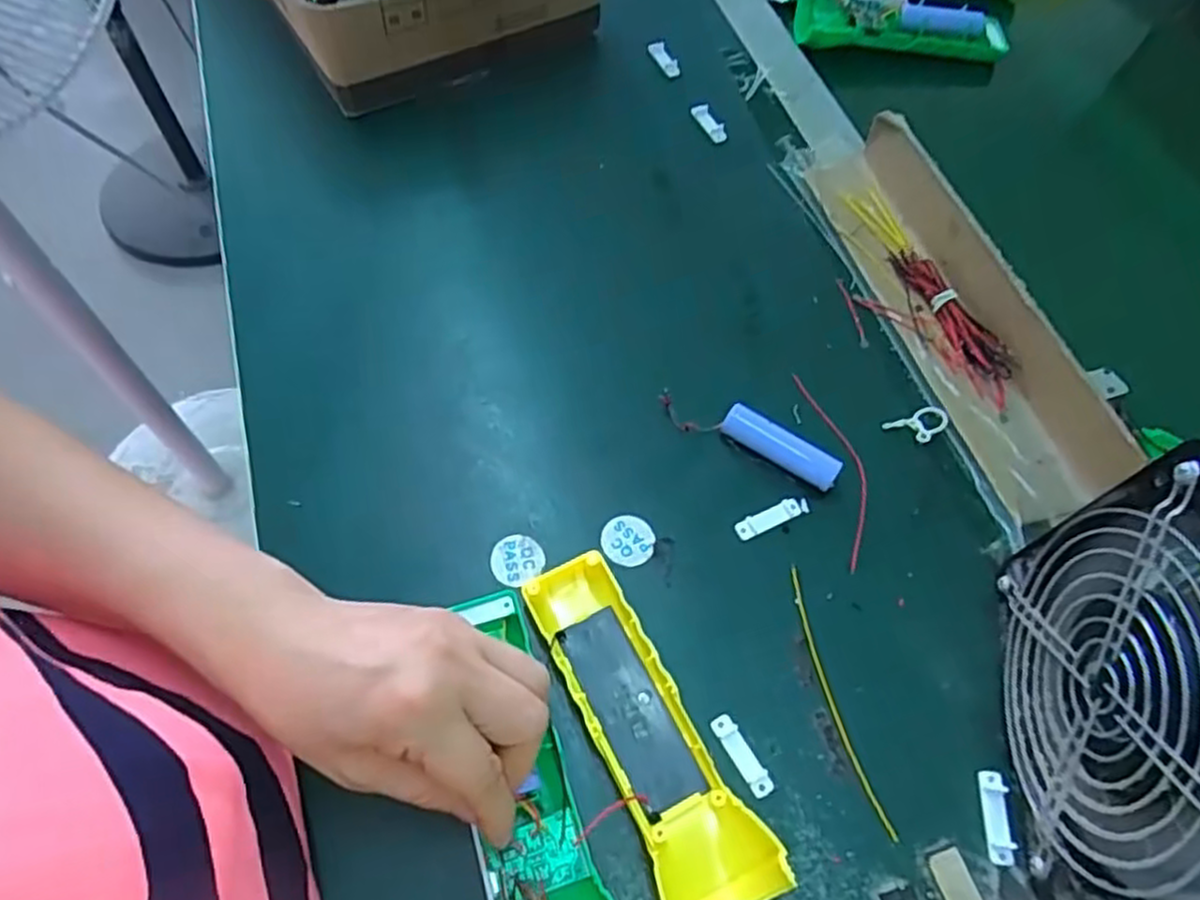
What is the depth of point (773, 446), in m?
0.398
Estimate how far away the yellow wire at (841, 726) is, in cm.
35.9
